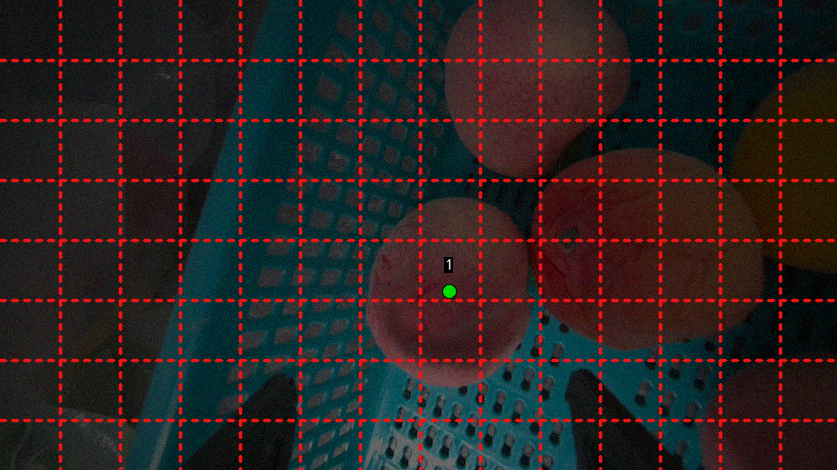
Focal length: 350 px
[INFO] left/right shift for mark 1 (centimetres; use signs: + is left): -0.6
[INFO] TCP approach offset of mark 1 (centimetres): 2.8
